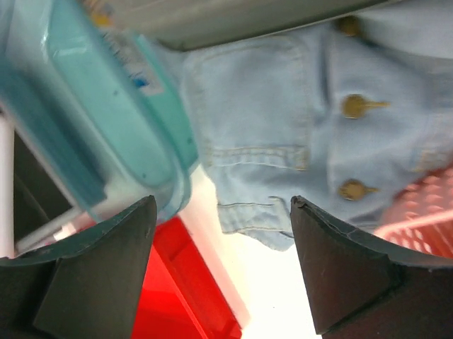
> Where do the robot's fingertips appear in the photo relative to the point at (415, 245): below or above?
Above.
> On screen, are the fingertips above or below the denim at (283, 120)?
Below.
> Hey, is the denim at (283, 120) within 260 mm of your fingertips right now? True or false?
True.
